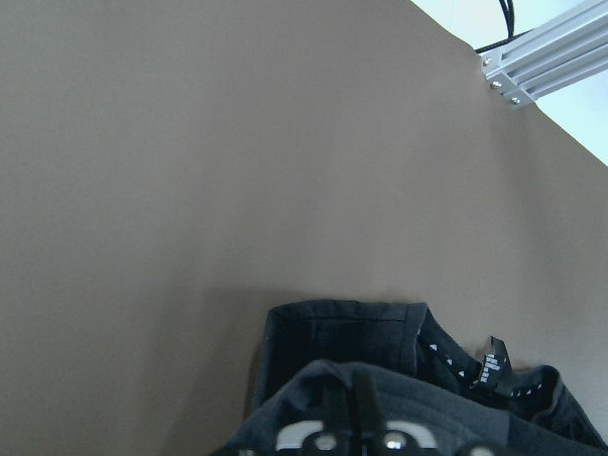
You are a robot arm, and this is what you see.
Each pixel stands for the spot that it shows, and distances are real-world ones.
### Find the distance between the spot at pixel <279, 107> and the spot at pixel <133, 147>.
11.6 cm

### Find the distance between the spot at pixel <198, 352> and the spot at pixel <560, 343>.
38.3 cm

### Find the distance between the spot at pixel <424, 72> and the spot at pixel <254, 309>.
28.9 cm

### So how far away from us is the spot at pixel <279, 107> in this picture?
35.3 cm

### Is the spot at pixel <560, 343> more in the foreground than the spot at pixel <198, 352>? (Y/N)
N

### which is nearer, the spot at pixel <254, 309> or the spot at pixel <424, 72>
the spot at pixel <254, 309>

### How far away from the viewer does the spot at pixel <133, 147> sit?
28.6 cm

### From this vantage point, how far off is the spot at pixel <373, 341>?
34.1 cm

